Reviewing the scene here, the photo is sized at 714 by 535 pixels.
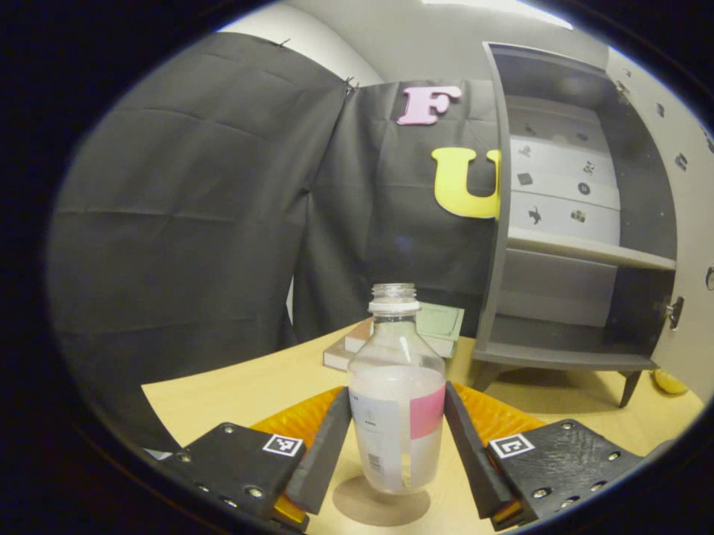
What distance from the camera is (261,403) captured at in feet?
1.125

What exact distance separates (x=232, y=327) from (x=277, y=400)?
1.933 feet

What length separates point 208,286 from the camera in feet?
2.447

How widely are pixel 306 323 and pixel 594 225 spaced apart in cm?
124.2

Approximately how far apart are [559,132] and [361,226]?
85.3cm

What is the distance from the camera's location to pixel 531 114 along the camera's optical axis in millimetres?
456

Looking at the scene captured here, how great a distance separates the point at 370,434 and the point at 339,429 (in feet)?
0.063

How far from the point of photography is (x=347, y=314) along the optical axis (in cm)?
103.3

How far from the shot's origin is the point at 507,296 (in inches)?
20.56

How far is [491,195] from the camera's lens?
0.703 m

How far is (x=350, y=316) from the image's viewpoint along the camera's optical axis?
3.376 feet

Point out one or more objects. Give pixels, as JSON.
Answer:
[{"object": "round brown coaster", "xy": [381, 504]}]

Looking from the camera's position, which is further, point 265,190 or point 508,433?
point 265,190

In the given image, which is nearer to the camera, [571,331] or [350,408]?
[350,408]

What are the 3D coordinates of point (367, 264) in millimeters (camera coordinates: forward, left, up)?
(964, -40, 12)

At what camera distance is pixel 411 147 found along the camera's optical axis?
86.6 cm

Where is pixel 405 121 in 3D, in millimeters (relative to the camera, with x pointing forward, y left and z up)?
(883, -188, 763)

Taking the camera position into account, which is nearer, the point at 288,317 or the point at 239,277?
the point at 239,277
